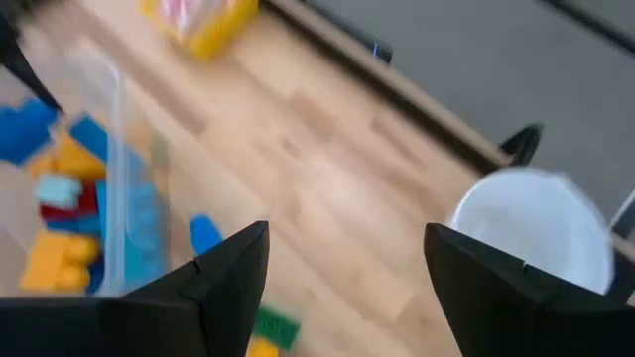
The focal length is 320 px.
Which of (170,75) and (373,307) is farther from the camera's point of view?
(170,75)

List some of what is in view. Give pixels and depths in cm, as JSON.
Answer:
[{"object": "white cup", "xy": [536, 233], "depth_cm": 34.0}]

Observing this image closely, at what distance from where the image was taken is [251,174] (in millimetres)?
453

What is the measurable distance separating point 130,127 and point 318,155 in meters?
0.28

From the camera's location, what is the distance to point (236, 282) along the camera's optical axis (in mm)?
75

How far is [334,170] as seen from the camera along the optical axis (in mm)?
452

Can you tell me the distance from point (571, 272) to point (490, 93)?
1.32 m

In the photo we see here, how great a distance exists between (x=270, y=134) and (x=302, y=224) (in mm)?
139

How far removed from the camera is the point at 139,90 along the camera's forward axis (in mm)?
491

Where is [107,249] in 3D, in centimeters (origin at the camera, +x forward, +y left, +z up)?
(37.2, 24.4, -8.1)

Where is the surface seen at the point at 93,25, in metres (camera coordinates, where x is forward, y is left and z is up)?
(0.525, 0.368, 0.253)

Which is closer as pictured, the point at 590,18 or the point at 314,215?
the point at 314,215

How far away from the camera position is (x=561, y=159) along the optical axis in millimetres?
1338

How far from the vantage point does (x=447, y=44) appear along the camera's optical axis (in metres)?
1.51

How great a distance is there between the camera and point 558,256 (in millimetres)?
323

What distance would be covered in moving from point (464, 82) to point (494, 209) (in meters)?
1.30

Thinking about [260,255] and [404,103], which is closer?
[260,255]

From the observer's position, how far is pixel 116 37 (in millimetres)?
518
